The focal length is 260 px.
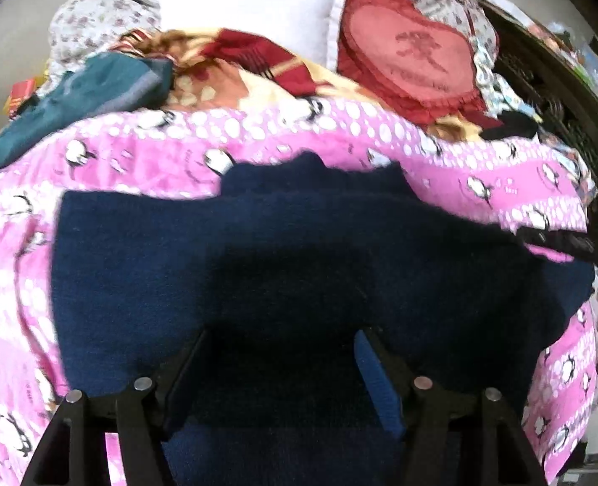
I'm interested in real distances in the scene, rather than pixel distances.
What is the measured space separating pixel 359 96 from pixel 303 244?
26.9 cm

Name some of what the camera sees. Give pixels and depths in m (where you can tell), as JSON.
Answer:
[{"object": "teal cloth", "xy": [88, 93]}, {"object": "white pillow", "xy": [252, 13]}, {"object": "pink penguin-print blanket", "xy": [151, 160], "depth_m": 0.244}, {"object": "red heart-shaped cushion", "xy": [411, 51]}, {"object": "dark navy knit garment", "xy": [243, 266], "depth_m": 0.134}]

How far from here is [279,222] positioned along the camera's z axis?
152 millimetres

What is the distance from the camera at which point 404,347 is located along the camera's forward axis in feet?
0.391

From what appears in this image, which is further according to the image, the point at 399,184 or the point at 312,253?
the point at 399,184

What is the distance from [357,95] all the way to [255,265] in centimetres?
29.2

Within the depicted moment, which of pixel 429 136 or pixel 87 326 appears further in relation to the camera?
pixel 429 136

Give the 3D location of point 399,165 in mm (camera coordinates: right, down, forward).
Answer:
(111, -85, 260)

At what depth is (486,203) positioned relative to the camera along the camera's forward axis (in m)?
0.317

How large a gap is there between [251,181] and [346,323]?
0.144 m

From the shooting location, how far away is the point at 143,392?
0.059m

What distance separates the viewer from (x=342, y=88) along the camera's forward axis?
13.28 inches

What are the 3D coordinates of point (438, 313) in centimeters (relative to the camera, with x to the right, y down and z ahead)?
(8.1, 3.8, 12.8)

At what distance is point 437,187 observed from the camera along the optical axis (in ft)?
1.007

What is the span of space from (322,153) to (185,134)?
0.160 metres

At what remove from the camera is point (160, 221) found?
0.473 feet

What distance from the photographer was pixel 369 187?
0.236 metres
